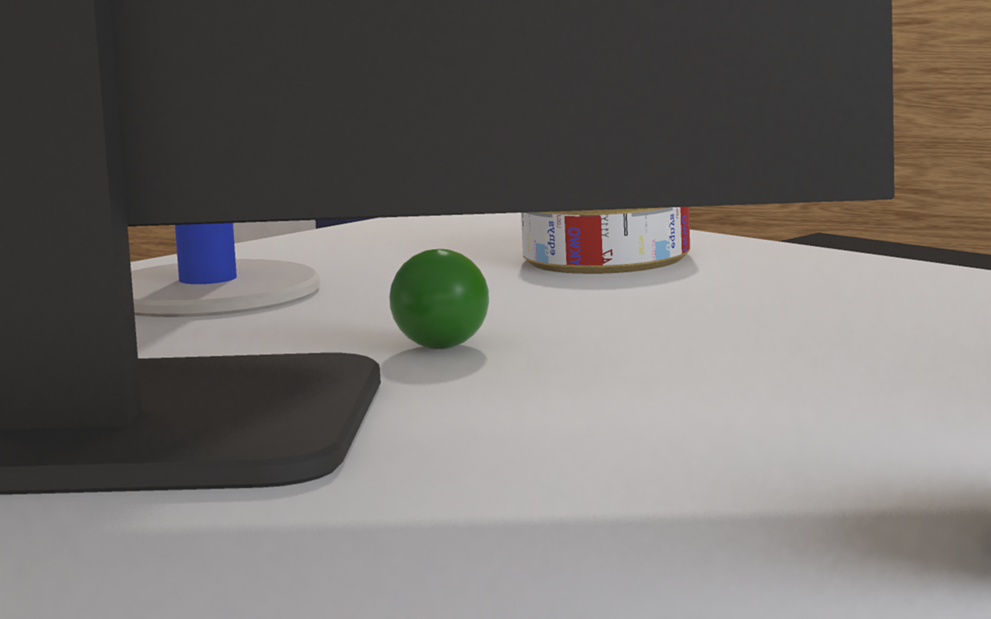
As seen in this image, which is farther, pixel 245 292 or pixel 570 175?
pixel 245 292

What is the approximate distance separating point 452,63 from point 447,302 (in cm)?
15.9

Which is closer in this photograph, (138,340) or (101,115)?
(101,115)

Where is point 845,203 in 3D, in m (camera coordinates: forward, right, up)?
(3.853, 0.570, 0.173)

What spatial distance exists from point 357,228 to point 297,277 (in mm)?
185

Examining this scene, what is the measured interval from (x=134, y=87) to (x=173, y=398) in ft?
0.40

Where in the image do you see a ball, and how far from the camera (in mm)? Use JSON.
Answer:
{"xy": [439, 299], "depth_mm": 989}

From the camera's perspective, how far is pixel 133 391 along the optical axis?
87.5 cm

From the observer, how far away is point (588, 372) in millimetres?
957

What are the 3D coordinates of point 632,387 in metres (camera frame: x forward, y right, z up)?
(0.928, 0.054, -0.031)

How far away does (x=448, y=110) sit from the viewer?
0.86m

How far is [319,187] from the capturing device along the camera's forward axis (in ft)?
2.85

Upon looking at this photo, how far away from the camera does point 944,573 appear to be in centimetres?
68.5

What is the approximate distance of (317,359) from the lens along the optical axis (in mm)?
958

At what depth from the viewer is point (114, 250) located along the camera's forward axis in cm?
85.1

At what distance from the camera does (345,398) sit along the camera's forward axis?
88.9 cm

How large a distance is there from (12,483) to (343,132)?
17.4 cm

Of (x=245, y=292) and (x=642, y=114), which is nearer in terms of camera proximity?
(x=642, y=114)
